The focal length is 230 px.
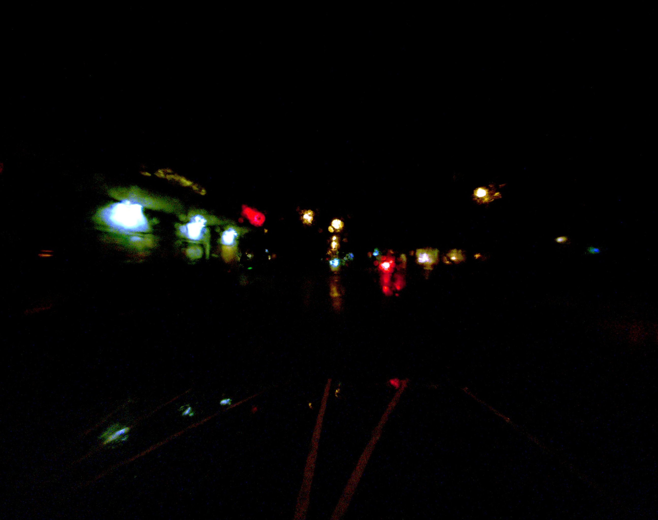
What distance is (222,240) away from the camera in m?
15.1

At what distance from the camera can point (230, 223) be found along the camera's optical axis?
12552 mm

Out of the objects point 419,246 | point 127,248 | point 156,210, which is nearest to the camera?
point 127,248

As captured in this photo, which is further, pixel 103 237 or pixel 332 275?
pixel 332 275

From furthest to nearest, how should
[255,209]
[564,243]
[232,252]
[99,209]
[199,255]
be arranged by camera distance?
[255,209] > [232,252] > [199,255] > [564,243] > [99,209]

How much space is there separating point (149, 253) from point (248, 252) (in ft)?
150

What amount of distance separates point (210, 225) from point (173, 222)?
221 cm

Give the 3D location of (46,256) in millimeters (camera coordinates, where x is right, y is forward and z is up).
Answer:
(-7379, 6010, 150)

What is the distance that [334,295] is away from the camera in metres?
10.6

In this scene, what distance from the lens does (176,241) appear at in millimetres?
10684

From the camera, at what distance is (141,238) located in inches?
342

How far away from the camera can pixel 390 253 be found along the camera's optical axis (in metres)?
37.7

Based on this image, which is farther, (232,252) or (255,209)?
(255,209)

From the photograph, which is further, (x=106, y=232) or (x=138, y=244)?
(x=138, y=244)

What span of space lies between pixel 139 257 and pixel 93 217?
6.55 ft

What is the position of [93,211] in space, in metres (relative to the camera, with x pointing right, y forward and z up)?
(-7.15, 6.96, 1.55)

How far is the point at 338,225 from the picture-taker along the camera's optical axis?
162 feet

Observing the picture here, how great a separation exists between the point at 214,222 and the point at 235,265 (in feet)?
19.0

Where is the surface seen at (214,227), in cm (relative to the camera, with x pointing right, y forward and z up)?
(-673, 1342, 201)

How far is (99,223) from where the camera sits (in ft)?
23.5

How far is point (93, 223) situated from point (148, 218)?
217cm

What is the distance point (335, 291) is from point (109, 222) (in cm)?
896

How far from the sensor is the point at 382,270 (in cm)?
2581
